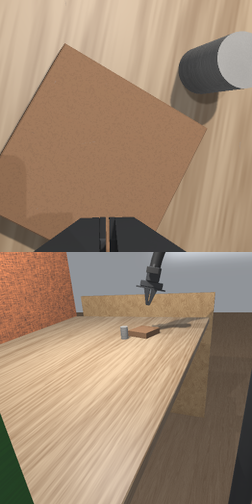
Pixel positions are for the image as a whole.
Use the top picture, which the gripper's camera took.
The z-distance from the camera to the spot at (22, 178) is 223mm.
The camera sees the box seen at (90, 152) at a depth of 234mm.
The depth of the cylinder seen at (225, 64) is 226mm.
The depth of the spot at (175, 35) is 276mm.
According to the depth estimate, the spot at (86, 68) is 232mm from the camera.
